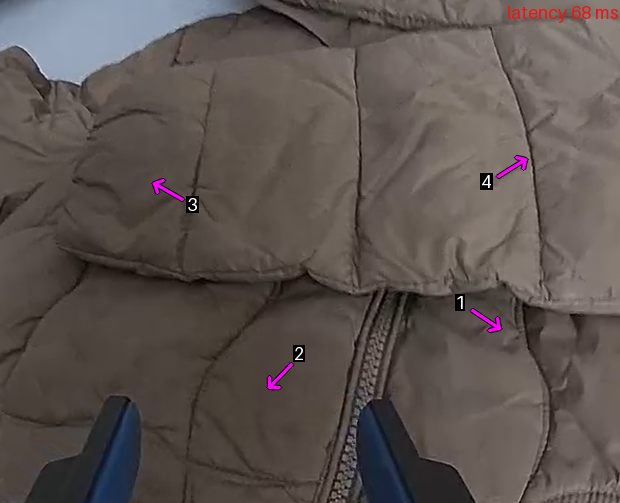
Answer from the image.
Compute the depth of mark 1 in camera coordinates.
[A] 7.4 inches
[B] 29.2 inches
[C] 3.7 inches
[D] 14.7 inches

A

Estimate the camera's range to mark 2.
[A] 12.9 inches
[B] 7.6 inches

B

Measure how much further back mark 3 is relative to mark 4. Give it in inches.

1.3 inches

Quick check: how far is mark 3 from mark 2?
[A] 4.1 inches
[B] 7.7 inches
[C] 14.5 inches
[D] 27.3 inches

A

